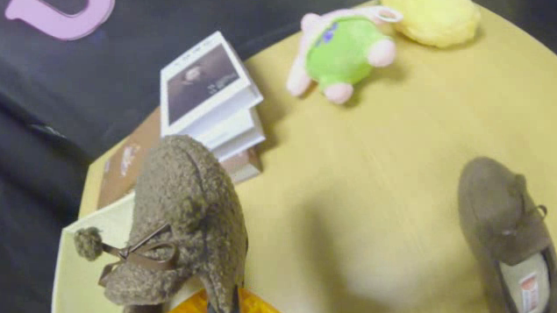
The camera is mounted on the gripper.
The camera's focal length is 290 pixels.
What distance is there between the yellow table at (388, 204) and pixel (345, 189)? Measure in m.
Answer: Approx. 0.062 m.
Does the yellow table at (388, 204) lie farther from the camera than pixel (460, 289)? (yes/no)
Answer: Yes.
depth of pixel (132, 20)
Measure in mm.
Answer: Approx. 642 mm.
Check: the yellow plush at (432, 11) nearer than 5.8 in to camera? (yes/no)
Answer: No.
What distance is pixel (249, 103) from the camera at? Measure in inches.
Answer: Approx. 16.4 in.
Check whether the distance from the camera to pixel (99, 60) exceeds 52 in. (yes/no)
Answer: No.
